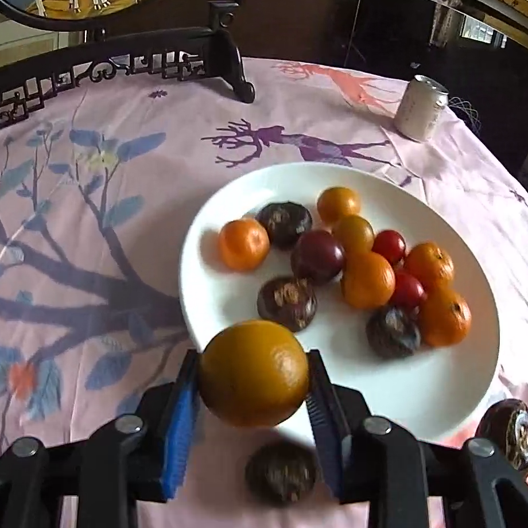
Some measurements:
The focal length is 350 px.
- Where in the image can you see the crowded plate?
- (x=464, y=391)
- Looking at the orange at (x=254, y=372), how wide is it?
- ~3.4 centimetres
